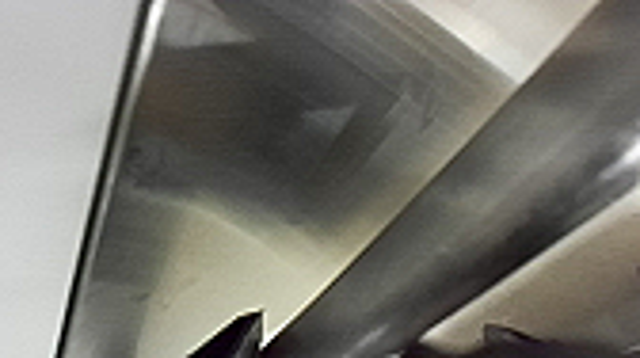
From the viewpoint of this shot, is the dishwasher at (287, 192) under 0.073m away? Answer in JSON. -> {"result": false}
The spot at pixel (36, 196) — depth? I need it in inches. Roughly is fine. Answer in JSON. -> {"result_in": 6}
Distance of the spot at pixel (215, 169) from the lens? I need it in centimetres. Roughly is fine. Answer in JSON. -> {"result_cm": 16}
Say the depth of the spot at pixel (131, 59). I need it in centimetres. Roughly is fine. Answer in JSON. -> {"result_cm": 12}
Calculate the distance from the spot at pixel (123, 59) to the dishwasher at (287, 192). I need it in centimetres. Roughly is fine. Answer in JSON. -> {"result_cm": 9}
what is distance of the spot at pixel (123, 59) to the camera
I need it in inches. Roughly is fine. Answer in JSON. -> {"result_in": 5}
